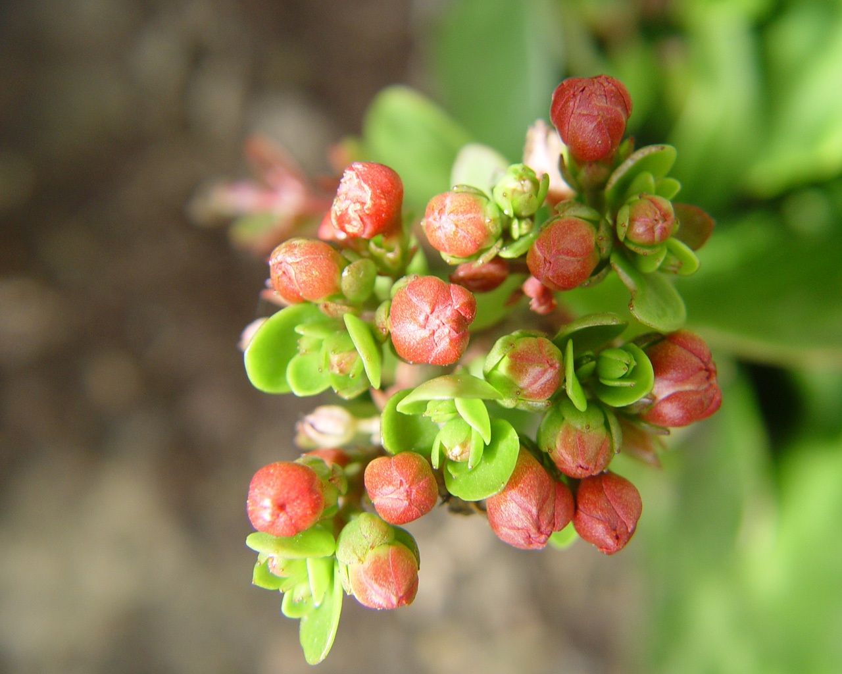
(1) Could a parallel gripper set to 0.5 in close around the cluster of buds?
Solution: No.
